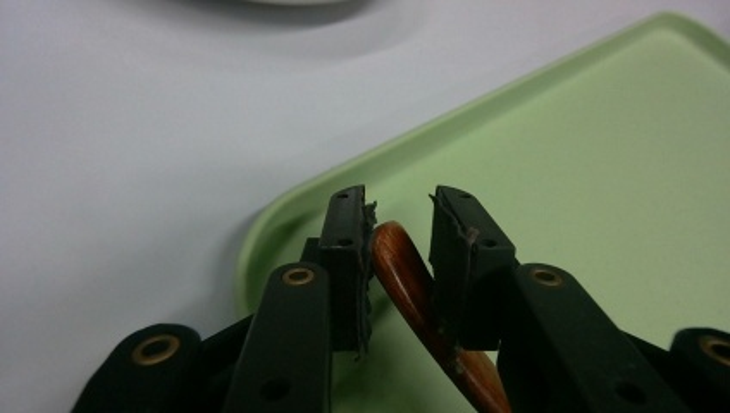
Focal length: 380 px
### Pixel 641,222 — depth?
16.5 centimetres

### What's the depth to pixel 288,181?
13.2 centimetres

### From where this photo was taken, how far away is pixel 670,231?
16.8 centimetres

